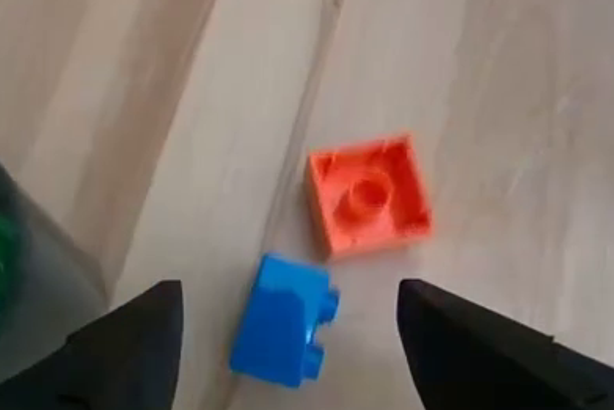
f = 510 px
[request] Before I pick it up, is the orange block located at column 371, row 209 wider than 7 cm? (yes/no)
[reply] No.
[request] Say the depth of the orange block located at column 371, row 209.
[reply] 15.5 cm, roughly.
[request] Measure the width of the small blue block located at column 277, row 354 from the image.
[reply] Close to 2.1 cm.
